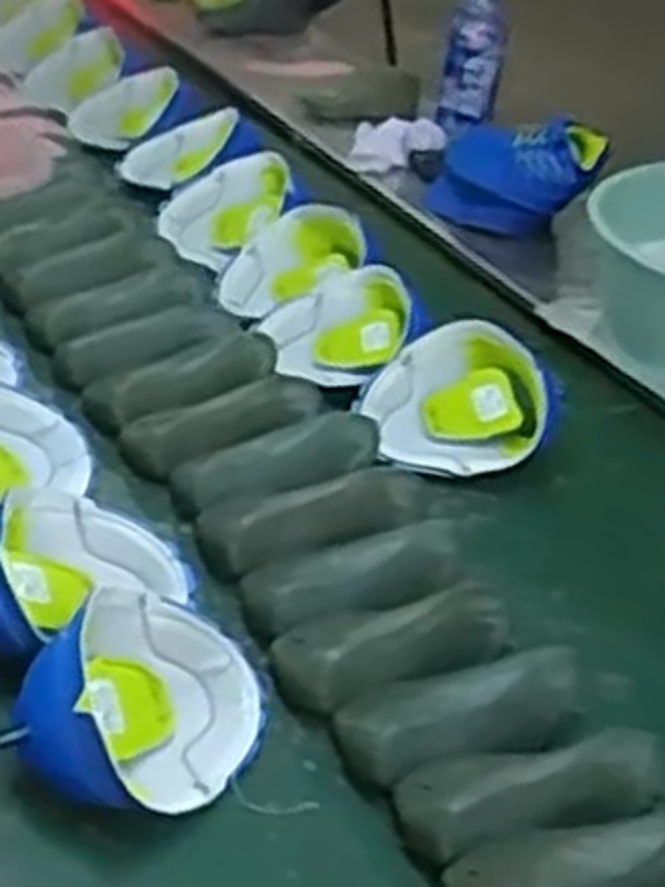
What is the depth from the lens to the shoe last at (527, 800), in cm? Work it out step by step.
Edge pixels: (398, 825), (661, 754)
Actual size parallel to the image plane ≈ 16.7 cm
Size in pixels = √((661 − 398)² + (825 − 754)²) = 272 px
Focal length ≈ 1360 px
Distance from the camera = focal length × actual size ÷ size in pixels = 1360 × 16.7 ÷ 272 = 83.5 cm
